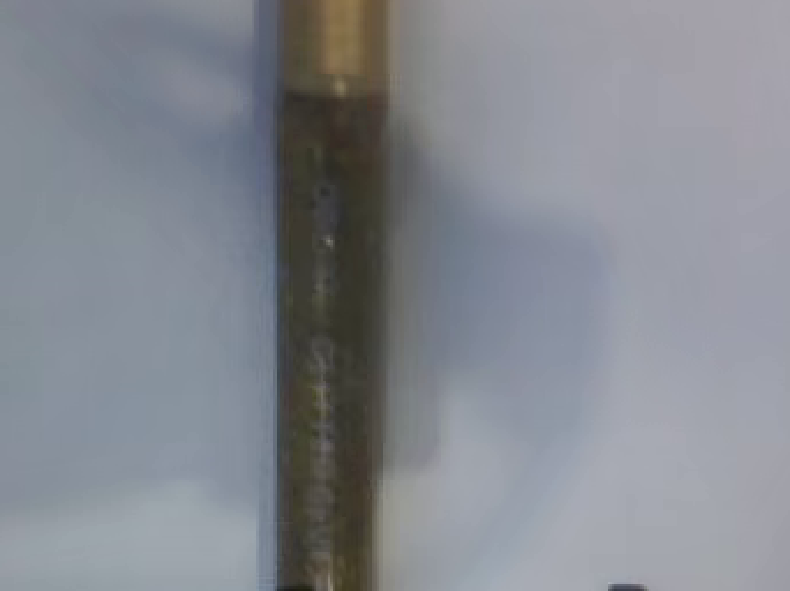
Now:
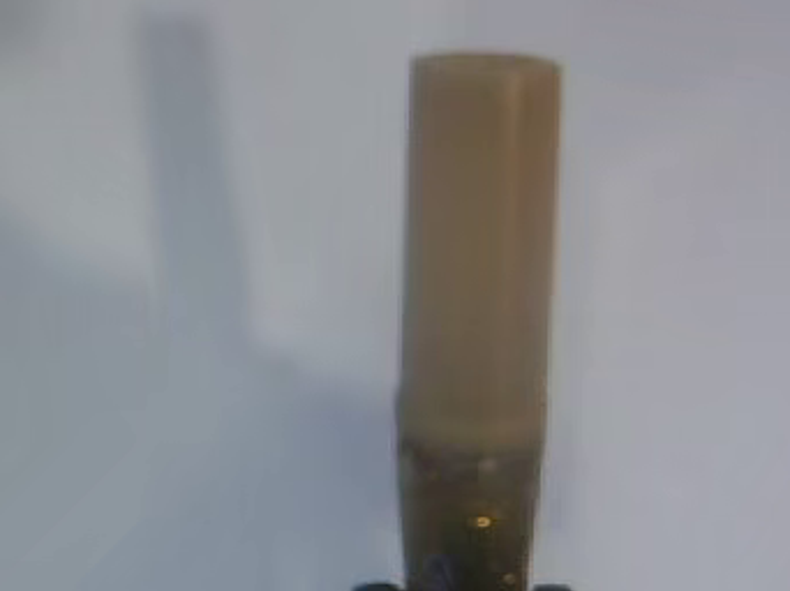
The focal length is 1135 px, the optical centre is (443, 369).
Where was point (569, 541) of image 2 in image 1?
[525, 198]
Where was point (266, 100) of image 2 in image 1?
out of view
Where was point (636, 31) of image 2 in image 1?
out of view
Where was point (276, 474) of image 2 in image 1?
[108, 149]
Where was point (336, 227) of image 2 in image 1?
out of view
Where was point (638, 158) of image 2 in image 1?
out of view
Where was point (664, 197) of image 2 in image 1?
out of view
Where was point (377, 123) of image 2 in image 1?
out of view
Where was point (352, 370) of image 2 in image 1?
out of view
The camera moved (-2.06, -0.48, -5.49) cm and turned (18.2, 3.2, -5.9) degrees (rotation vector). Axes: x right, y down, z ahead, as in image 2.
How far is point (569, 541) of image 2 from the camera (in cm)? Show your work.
Same point in image 1: (525, 198)
Lens distortion: small
Without the rotation = (525, 198) rotated by (-18.2, -3.2, 5.9) degrees = (460, 567)
Shift in x = 460 − 569 = -109 px
Pixels from centre = 460 − 443 = 17 px
Depth = (focal length × move right − pixels from centre × move ahead) ÷ shift = (1135 × (-2.06) − 17 × (-5.49)) ÷ (-109) = (-2338.1 − (-93.33)) ÷ (-109) = -2244.77 ÷ (-109) = 20.6 cm
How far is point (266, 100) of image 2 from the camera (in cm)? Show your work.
Same point in image 1: out of view, so can't triangulate
Depth ≈ 19.2 cm
